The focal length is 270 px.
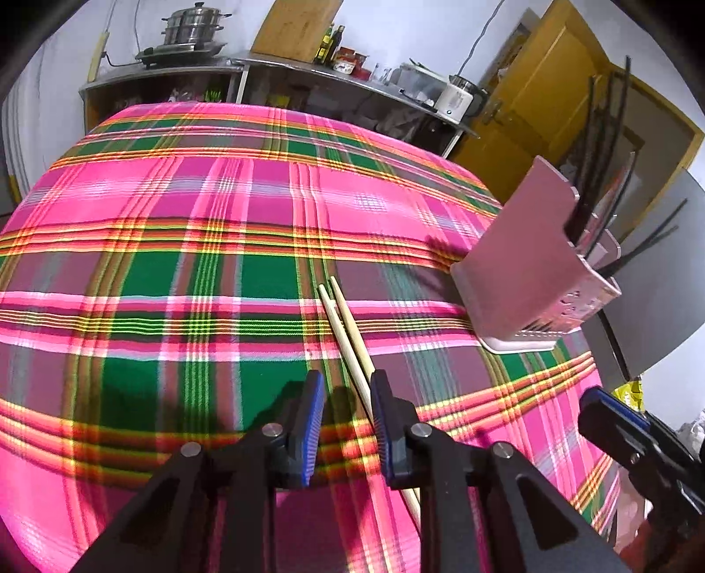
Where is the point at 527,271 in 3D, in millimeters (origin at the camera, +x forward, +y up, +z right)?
(170, 28, 133)

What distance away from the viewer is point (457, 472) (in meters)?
0.06

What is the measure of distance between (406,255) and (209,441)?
20.1 cm

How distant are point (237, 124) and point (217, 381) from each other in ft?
1.13

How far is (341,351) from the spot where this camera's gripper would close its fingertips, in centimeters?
2.8

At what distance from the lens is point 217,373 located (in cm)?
12.3

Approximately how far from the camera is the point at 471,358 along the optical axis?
7.48 inches

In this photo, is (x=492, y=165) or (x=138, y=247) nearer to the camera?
(x=138, y=247)

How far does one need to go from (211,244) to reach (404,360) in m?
0.15

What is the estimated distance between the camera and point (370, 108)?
1.18 m

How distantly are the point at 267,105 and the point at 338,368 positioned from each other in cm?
143.5

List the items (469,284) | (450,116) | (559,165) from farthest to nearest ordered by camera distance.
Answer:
(559,165)
(450,116)
(469,284)

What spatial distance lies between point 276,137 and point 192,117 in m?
0.15

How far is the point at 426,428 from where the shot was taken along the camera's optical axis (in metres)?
0.08

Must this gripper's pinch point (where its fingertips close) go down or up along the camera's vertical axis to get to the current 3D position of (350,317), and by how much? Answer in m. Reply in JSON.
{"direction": "up", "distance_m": 0.029}

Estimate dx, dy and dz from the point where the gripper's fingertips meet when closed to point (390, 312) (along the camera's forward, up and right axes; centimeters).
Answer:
(5.6, 3.2, 2.8)

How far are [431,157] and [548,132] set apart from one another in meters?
1.50

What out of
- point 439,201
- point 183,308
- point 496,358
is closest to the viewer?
point 183,308

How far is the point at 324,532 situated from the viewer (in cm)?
9.7

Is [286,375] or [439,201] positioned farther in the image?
[439,201]

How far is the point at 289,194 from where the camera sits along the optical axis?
221mm

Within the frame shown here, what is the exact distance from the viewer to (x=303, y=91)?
3.378 feet

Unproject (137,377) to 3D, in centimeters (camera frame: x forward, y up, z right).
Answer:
(10.3, -3.5, -10.8)

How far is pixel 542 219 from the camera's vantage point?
0.501 feet

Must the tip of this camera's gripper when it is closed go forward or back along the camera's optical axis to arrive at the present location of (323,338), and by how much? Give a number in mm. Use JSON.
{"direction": "forward", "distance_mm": 27}

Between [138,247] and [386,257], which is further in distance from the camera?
[386,257]

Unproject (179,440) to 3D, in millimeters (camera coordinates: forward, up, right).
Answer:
(98, -62, -80)
